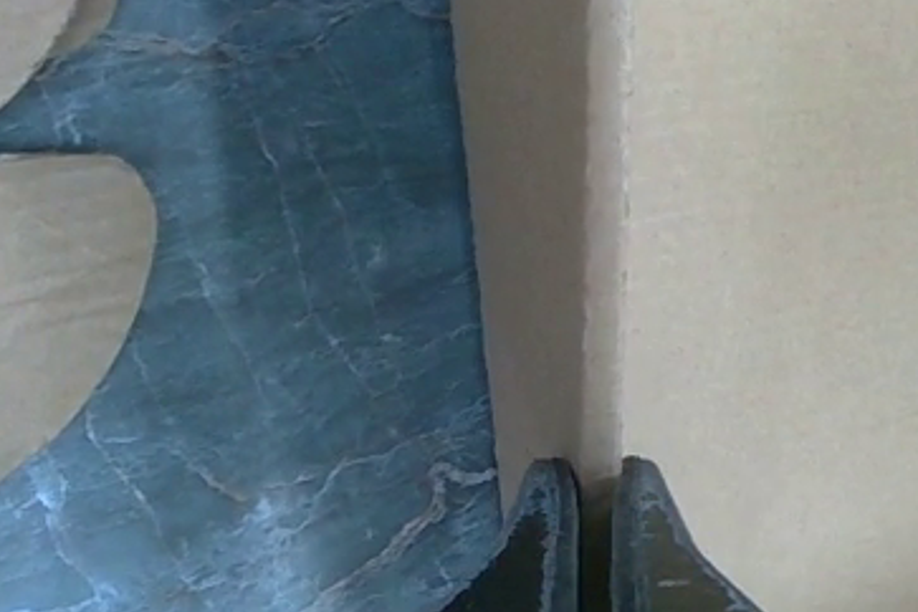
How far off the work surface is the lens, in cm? 20.3
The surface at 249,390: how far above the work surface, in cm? 0.0
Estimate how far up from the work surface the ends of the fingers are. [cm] 7.2
